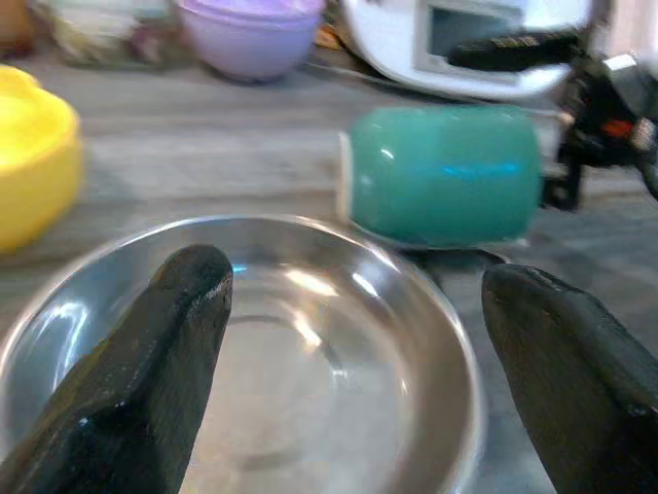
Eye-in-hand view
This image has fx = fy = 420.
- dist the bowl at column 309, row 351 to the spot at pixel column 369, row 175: 3.5 in
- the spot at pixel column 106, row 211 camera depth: 9.5 in
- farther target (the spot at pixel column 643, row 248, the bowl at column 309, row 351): the spot at pixel column 643, row 248
